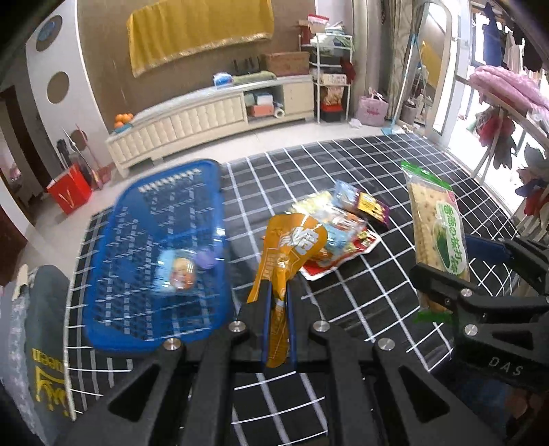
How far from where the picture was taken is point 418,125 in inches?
69.53

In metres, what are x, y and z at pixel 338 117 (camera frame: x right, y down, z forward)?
(0.545, -1.007, 1.625)

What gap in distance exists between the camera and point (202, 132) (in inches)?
56.46

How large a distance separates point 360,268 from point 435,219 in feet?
0.612

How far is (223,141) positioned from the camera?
1535 millimetres

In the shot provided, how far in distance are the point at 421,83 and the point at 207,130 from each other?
2.472 meters

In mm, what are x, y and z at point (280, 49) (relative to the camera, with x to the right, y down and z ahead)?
(23, -1585, 1344)

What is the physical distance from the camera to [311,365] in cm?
6.1

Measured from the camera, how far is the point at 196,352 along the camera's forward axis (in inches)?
2.50

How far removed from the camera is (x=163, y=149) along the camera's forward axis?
139.1 centimetres

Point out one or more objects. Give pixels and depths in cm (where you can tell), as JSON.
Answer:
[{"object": "blue mesh basket", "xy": [155, 257]}, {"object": "red bag", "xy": [69, 193]}, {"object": "orange snack pouch", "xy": [292, 246], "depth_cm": 11.4}, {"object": "small packet", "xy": [175, 274], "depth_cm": 27.8}, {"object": "cream low cabinet", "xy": [205, 117], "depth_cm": 135.1}]

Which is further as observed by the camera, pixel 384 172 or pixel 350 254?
pixel 384 172

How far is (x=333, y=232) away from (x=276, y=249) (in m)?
0.192

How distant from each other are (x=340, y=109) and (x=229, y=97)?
95.3cm

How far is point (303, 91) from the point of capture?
1446mm

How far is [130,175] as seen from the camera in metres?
1.411

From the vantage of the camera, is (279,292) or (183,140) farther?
(183,140)
